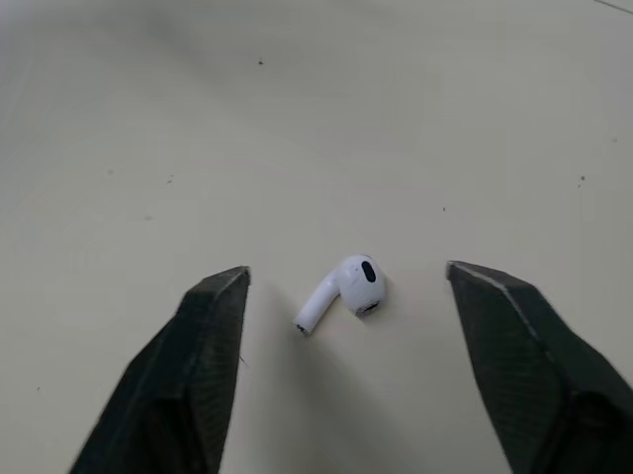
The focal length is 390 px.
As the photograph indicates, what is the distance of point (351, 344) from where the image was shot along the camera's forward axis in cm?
10.9

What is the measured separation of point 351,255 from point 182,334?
0.064m

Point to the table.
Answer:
[298,110]

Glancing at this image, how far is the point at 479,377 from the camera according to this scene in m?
0.084

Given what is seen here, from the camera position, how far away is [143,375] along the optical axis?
2.44 inches

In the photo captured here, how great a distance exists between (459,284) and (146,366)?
71 mm

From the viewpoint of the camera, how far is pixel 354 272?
0.350ft

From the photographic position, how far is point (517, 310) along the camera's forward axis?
2.71 inches

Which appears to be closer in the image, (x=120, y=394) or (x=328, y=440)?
(x=120, y=394)

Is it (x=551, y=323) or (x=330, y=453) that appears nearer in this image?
(x=551, y=323)

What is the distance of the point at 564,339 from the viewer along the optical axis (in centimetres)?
6.3

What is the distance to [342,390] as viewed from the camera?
10.3cm

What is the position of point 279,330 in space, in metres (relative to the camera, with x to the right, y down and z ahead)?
(-0.011, 0.026, 0.112)

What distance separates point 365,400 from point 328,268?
1.54 inches

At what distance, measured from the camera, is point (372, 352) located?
108mm

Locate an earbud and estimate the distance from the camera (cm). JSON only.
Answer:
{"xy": [348, 288], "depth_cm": 10.6}

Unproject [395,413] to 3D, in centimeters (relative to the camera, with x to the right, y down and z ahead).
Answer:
(2.0, 4.5, 9.8)

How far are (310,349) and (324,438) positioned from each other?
0.077 ft
